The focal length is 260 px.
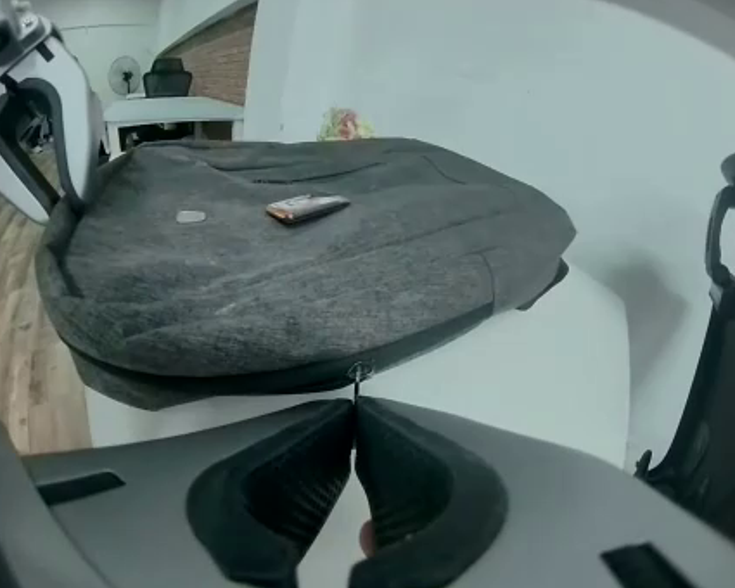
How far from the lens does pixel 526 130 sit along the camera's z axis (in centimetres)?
50.1

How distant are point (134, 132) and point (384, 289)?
2.246 m

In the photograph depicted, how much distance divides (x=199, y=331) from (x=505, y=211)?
0.764ft

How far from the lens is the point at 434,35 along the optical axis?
0.527 m

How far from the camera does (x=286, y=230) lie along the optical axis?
193mm

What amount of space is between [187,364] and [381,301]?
0.084 metres

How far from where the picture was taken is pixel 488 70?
1.611ft

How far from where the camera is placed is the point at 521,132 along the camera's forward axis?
51.2cm

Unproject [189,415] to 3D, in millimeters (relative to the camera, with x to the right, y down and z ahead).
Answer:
(-93, 66, 116)

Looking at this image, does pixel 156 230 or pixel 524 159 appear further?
pixel 524 159

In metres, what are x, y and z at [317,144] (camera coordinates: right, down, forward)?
(-0.068, -0.204, 0.321)

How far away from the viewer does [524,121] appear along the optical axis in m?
0.496

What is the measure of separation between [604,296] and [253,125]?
52.76 inches

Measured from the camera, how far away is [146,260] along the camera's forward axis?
0.112 metres

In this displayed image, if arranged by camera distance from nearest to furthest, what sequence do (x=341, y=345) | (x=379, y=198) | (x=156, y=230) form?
(x=341, y=345)
(x=156, y=230)
(x=379, y=198)

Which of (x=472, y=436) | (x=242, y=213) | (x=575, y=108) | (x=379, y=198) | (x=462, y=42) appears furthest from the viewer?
(x=462, y=42)

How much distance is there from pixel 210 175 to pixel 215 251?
12.3 centimetres

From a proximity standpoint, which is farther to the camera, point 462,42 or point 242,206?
point 462,42

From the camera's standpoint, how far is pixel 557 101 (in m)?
0.425

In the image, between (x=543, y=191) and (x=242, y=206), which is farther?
(x=543, y=191)

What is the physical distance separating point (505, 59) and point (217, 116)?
1.388 meters

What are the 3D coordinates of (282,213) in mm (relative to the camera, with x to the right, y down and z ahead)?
(-69, -65, 201)

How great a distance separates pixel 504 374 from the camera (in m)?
0.186
